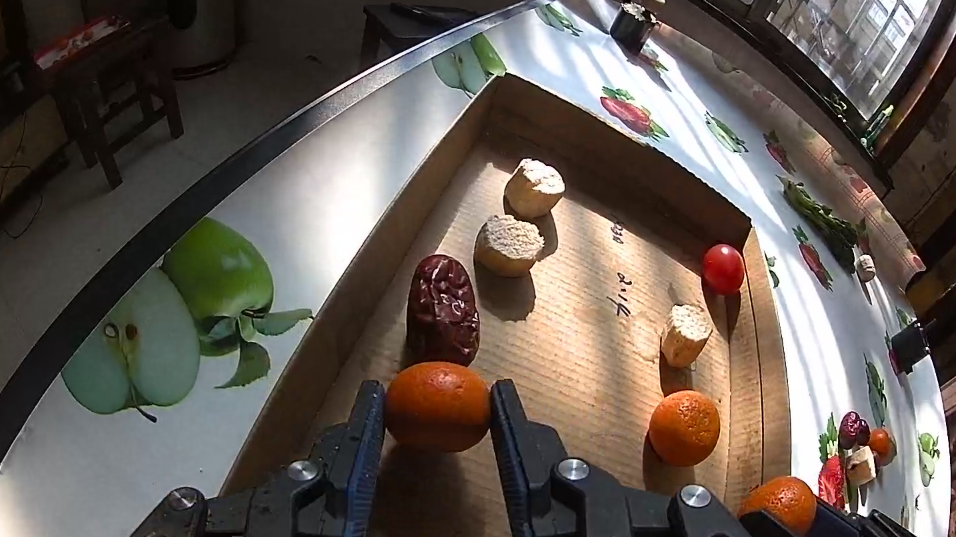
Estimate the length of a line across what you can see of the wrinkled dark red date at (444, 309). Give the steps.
Physical size ≈ 2.6 cm
Opposite edges: (407, 308), (478, 310)
Size in the image = √((478 − 407)² + (310 − 308)²) = 71 px
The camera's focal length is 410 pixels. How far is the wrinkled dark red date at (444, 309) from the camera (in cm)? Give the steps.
Depth = focal length × physical size / size in the image = 410 × 2.6 / 71 = 15.0 cm
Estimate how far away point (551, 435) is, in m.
0.09
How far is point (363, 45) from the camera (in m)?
1.08
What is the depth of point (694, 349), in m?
0.16
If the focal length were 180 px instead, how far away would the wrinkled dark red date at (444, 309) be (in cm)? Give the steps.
Depth = focal length × physical size / size in the image = 180 × 2.6 / 71 = 6.6 cm
